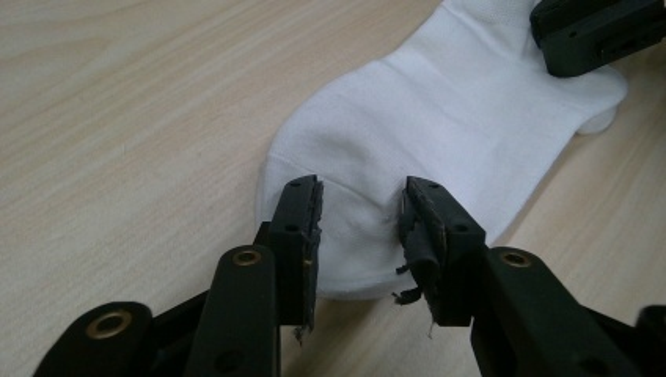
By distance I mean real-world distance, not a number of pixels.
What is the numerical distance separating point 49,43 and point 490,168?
0.178m

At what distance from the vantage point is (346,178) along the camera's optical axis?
4.07 inches

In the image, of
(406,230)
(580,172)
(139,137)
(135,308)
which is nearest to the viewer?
(135,308)

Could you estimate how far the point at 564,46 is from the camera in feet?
0.477

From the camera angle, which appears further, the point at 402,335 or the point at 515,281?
the point at 402,335

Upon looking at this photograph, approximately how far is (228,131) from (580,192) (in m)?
0.145

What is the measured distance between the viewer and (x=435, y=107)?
13.8cm

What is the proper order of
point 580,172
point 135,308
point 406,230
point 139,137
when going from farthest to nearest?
point 580,172 → point 139,137 → point 406,230 → point 135,308

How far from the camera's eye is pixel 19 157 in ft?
0.364

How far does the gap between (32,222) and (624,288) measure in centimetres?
20.2

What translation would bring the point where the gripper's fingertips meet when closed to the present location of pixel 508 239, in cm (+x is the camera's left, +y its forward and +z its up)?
(-4.8, 0.0, -1.1)

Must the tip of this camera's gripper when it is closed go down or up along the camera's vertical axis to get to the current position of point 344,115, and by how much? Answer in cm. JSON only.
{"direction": "up", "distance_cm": 3.1}

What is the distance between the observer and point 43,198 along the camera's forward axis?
0.106 m

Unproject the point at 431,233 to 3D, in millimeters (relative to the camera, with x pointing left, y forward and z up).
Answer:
(-23, 80, -11)

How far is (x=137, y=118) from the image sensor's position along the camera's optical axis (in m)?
0.124

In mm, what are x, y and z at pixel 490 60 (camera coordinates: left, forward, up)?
(-76, 161, 61)

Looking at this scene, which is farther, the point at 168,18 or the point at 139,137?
the point at 168,18

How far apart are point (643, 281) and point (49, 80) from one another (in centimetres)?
23.4

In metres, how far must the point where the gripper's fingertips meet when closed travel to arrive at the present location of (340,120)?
0.030

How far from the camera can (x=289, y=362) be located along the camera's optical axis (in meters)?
0.096

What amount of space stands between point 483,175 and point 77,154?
0.141m

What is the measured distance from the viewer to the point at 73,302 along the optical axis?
0.095 meters

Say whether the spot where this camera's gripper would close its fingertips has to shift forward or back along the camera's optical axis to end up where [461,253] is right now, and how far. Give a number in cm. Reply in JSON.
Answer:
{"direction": "back", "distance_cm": 4.2}

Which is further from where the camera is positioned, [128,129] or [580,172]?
[580,172]

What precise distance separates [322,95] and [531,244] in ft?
0.310

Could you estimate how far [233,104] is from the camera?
5.27 inches

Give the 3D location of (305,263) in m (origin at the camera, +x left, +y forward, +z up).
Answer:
(0.006, 0.072, -0.016)
